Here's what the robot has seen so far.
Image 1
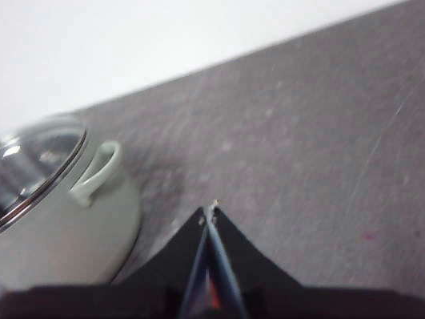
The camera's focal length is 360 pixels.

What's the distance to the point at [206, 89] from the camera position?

69.6 cm

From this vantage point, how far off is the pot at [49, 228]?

31.7 cm

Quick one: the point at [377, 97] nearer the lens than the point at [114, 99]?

yes

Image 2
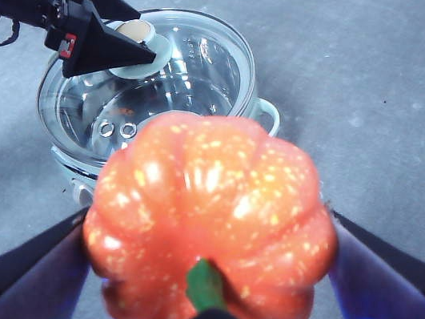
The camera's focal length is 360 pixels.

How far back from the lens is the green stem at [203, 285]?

8.9 cm

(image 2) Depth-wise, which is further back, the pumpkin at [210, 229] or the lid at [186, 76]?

the lid

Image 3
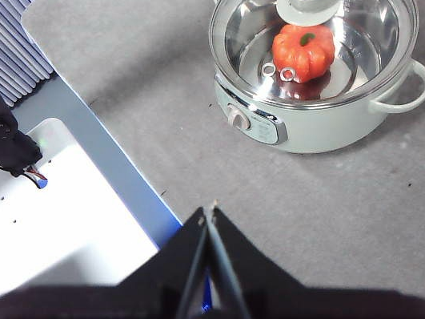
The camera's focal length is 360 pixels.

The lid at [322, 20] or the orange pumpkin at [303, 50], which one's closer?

the lid

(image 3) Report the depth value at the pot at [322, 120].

40.0 cm

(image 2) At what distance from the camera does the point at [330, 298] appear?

37.8 cm

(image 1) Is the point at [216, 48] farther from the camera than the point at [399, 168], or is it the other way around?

the point at [216, 48]

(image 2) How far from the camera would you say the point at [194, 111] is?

51.5 cm

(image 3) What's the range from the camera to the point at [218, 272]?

10.4 cm

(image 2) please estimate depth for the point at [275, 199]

9.8 cm

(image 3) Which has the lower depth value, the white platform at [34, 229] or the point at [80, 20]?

the white platform at [34, 229]

